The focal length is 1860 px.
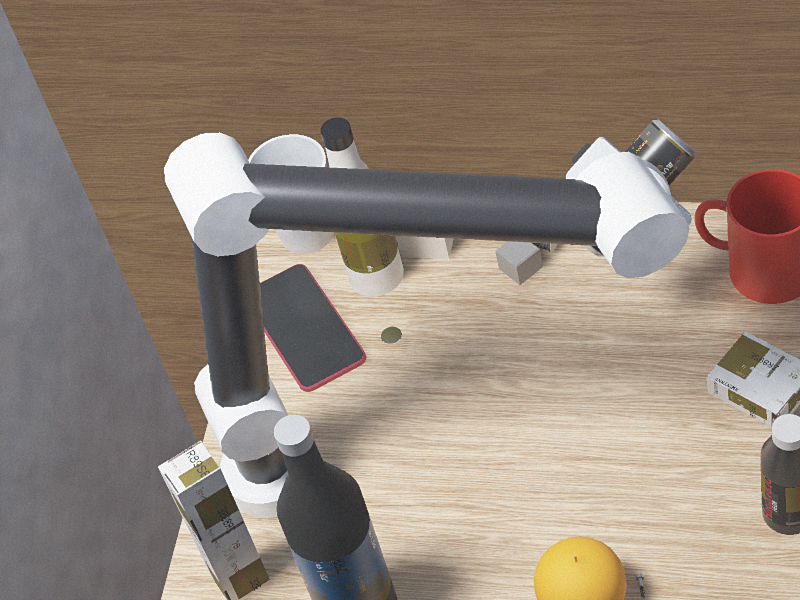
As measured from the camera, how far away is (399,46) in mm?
3552

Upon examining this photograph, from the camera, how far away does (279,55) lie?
359.1 cm

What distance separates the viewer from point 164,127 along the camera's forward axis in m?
3.522

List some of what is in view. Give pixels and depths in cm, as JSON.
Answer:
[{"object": "box", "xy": [214, 521], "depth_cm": 168.4}]

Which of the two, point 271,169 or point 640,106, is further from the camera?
point 640,106

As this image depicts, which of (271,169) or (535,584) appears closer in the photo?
(271,169)

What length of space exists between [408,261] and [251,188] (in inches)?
20.19

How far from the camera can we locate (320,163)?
78.75 inches

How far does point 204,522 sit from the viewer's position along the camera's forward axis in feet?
5.501

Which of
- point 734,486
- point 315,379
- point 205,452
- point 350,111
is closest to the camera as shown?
point 205,452

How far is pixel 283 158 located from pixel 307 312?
173mm

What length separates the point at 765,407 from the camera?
5.875ft

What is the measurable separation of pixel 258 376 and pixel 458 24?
1.965m

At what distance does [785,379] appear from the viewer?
5.927 feet

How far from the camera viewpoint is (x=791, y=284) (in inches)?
73.90

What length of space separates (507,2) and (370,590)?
2084 millimetres

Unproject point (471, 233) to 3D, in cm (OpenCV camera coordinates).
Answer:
(5.8, -5.4, 151.8)

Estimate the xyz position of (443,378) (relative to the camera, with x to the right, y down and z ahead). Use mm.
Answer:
(45, 80, 1910)
